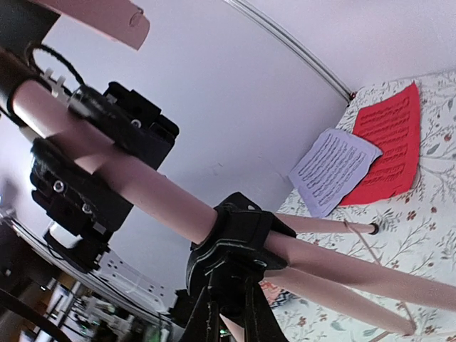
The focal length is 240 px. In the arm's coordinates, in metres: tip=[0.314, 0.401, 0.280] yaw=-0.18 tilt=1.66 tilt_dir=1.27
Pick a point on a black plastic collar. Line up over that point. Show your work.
Black plastic collar: at (239, 239)
Spot straight below the gripper: (232, 293)
Offset right in the picture ≈ 0.021 m
Offset up in the picture ≈ 0.007 m
Picture right, in the arm's axes = (cos(yaw), sin(yaw)) = (cos(-0.18), sin(-0.18)) = (0.984, -0.179)
Picture up, in the arm's axes = (-sin(yaw), cos(yaw)) = (0.179, 0.984)
Move = offset right × picture right + offset up × picture up = 0.021 × (0.984, -0.179) + 0.007 × (0.179, 0.984) = (0.022, 0.003) m
New position = tip + move = (0.314, 0.401) + (0.022, 0.003) = (0.336, 0.404) m
Distance to move = √(0.022² + 0.003²) = 0.022 m
Lined up before the move (within 0.02 m)? 0.022 ≥ 0.02, so no
